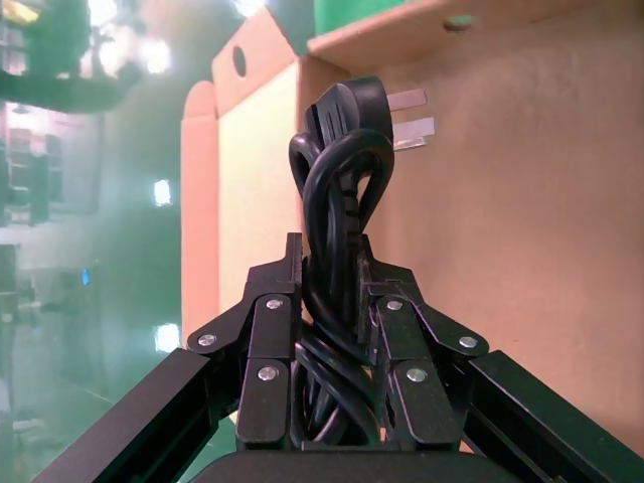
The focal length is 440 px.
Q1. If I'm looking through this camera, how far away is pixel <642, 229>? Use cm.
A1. 21.4 centimeters

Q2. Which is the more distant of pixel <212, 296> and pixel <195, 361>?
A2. pixel <212, 296>

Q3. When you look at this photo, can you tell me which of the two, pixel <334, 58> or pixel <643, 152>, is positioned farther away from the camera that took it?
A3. pixel <334, 58>

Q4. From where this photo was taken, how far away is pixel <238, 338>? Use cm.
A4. 11.0 centimeters

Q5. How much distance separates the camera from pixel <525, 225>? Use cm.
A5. 24.6 centimeters

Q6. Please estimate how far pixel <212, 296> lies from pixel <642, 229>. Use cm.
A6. 33.0 centimeters

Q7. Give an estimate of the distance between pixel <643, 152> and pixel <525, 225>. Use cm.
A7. 6.2 centimeters

